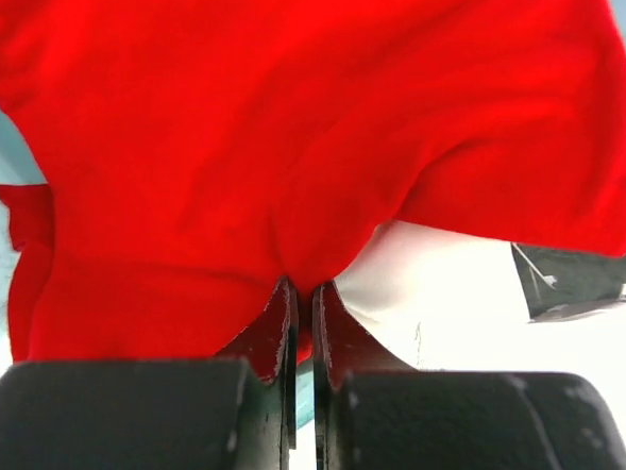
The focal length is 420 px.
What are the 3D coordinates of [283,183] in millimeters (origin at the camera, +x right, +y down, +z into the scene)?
(-12, -20, 163)

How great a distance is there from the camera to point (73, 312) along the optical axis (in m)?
0.170

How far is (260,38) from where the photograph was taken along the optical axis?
0.157m

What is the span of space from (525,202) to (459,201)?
0.023 metres

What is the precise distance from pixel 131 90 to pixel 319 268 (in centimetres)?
10.5

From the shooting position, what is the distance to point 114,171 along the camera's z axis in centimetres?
17.2

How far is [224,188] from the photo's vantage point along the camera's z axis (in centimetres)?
16.8

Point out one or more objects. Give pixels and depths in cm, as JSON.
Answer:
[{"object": "bright red t-shirt", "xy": [285, 137], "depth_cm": 16.3}]

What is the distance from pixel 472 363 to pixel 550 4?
220 millimetres

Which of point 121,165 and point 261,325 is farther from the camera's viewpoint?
point 121,165

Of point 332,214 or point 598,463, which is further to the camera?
point 332,214

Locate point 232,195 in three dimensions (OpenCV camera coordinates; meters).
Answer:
(-0.032, -0.016, 0.168)

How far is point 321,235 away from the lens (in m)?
0.156

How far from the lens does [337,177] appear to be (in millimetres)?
156

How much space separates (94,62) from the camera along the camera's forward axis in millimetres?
166

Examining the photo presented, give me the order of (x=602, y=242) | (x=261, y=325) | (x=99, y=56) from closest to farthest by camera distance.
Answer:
(x=261, y=325)
(x=602, y=242)
(x=99, y=56)

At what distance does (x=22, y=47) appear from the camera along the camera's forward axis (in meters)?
0.167

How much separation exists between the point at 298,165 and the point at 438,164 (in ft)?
0.172
